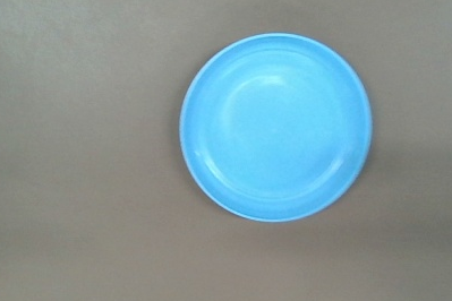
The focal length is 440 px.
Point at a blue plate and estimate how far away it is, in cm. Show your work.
Position in the image: (276, 114)
Endpoints: (180, 127), (371, 127)
Size in pixels = 371 - 180 = 191 px
Physical size ≈ 20.2 cm
Depth = focal length × physical size / size in pixels = 440 × 20.2 / 191 = 46.5 cm
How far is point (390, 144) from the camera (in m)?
0.483
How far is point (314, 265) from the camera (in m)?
0.524
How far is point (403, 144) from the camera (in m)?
0.482
